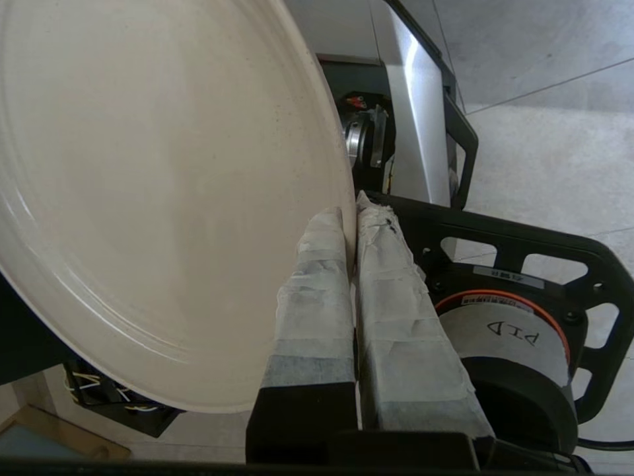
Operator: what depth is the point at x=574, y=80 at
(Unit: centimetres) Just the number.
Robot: 81.6
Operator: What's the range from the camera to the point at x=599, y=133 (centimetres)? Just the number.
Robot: 83.7
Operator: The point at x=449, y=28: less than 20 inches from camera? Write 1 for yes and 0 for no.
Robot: 0
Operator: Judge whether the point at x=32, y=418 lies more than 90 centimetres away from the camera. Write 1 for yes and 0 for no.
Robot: 1
